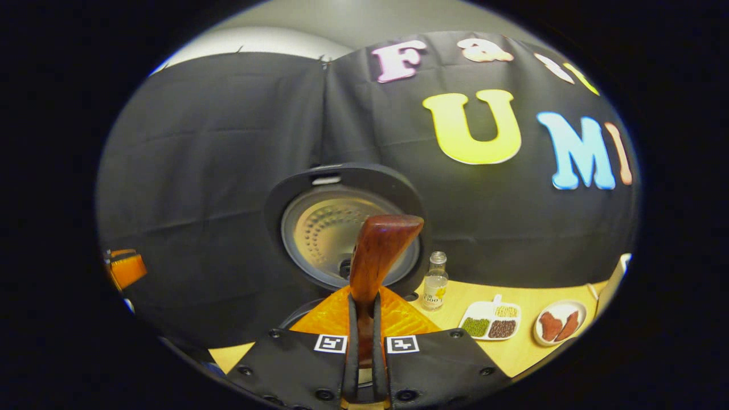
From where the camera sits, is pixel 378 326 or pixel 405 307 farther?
pixel 405 307

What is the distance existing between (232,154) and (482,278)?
48.98 inches

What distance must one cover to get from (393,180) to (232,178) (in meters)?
0.791

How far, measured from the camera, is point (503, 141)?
0.464 m

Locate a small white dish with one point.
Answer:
(561, 324)

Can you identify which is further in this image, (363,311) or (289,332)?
(363,311)

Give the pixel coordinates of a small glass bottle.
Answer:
(435, 282)

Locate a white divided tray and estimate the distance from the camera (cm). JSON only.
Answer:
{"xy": [488, 322], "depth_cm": 28.8}

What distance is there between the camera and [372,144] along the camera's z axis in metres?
0.774

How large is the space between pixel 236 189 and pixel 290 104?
62.9 centimetres

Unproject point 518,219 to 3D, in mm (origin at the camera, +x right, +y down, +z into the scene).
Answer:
(540, 47, 480)

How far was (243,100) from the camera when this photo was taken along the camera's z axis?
647 mm

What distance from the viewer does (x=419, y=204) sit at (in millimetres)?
191

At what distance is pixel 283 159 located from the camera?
2.710 feet

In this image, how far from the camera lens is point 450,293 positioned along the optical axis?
0.471 m

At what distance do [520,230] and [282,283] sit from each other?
3.473 ft

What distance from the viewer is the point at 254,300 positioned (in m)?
0.647

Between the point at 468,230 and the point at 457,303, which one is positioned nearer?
the point at 457,303

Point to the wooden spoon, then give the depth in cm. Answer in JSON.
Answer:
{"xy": [376, 256], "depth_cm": 9.2}

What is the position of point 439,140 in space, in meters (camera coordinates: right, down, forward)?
(0.270, -0.281, 0.594)

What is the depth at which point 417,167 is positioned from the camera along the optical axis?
0.665 metres
